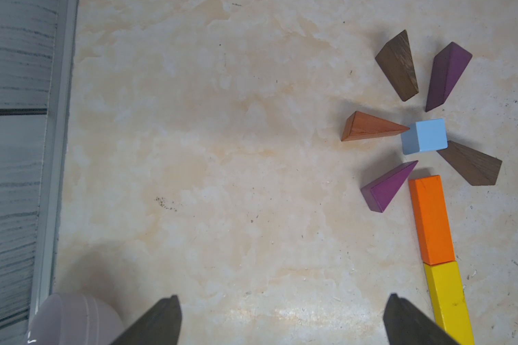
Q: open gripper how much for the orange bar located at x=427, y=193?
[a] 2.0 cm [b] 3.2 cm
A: b
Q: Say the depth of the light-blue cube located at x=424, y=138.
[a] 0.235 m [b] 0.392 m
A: a
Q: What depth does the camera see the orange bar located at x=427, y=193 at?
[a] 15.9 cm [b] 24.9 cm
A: b
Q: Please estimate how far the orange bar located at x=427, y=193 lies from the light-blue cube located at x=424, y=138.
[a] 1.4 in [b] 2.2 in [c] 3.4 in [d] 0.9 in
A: b
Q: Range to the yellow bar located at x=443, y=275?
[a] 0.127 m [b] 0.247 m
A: b
